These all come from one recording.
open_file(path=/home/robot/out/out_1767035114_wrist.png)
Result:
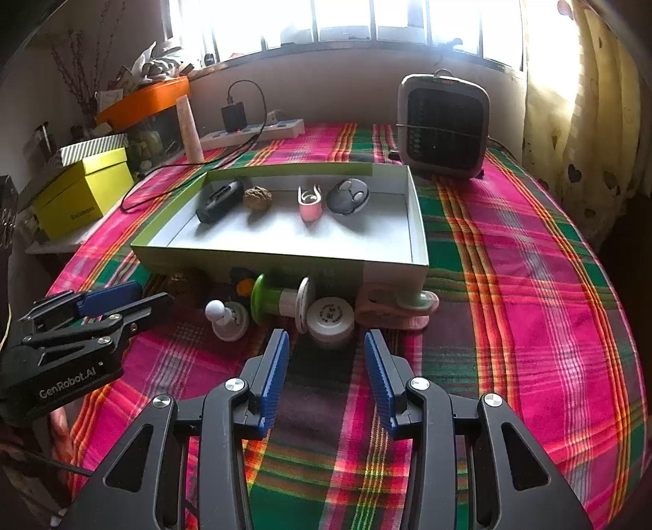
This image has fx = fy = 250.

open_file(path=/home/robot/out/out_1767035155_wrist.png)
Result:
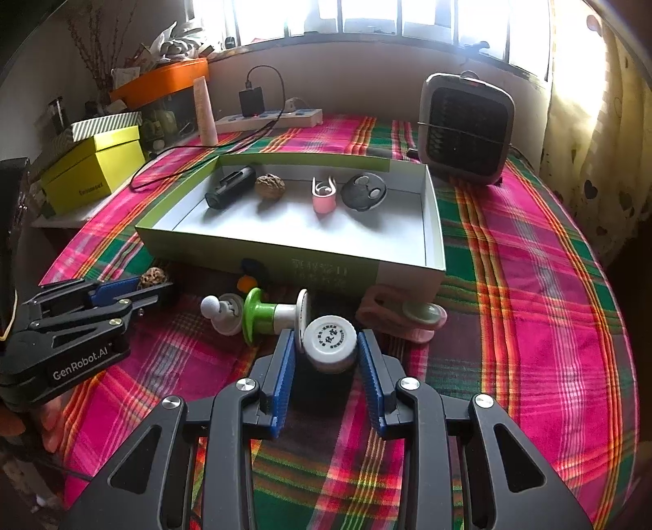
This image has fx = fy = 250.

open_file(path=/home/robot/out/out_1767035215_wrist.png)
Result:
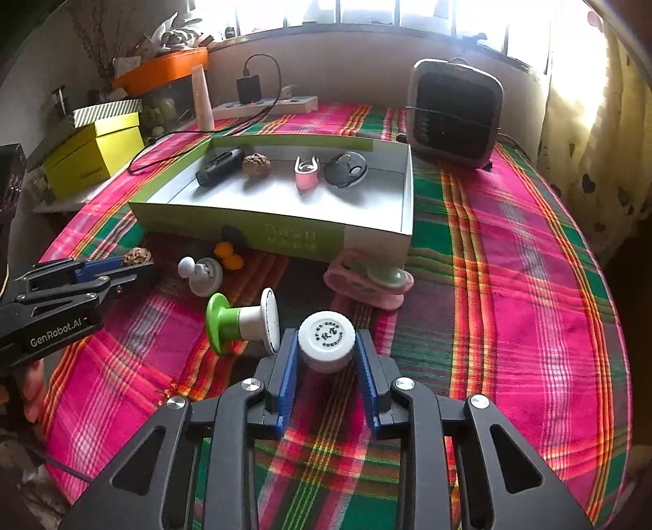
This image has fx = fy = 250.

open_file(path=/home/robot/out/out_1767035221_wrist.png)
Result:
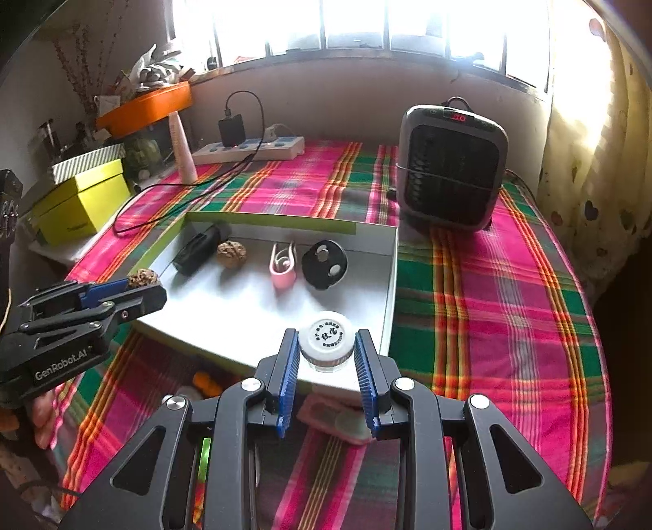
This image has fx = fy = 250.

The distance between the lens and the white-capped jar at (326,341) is 112mm.
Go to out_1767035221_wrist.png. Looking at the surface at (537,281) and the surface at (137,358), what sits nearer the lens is the surface at (137,358).
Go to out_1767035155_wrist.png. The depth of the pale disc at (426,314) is 125mm.
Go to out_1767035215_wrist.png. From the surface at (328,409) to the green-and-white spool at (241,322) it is 59mm.
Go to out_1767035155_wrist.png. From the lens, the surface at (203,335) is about 146mm away.
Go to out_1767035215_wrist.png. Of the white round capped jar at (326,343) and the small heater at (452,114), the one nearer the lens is the white round capped jar.
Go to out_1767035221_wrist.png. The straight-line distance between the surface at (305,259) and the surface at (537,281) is 254mm.
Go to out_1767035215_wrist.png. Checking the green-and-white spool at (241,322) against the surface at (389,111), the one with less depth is the green-and-white spool at (241,322).
